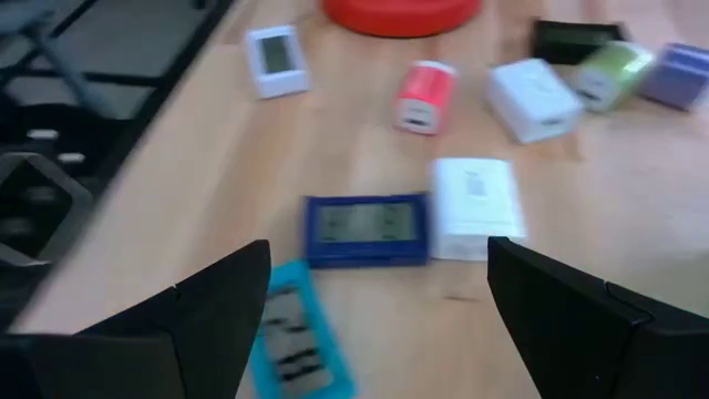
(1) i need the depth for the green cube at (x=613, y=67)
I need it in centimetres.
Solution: 21.5 centimetres
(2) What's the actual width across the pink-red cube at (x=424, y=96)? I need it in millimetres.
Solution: 30 millimetres
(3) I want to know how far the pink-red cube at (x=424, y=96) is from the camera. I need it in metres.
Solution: 0.207 metres
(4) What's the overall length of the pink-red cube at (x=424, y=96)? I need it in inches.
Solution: 1.8 inches
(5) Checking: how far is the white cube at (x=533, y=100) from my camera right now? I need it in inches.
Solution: 8.2 inches
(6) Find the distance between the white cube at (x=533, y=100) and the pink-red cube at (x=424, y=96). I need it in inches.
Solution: 2.5 inches
